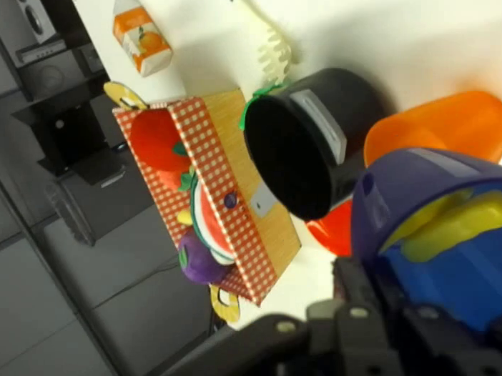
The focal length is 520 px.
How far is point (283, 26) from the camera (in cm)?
48.6
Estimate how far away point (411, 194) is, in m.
0.166
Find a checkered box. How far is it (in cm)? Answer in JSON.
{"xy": [242, 244], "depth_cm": 60.4}
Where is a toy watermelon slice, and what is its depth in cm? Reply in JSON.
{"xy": [212, 229], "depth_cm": 60.2}
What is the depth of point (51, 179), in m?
2.588
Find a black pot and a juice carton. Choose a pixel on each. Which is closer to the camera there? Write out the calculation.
Black pot: pixel (360, 111), depth: about 40.2 cm
Juice carton: pixel (142, 40), depth: about 66.6 cm
Compare the depths: 40.2 < 66.6
Answer: black pot
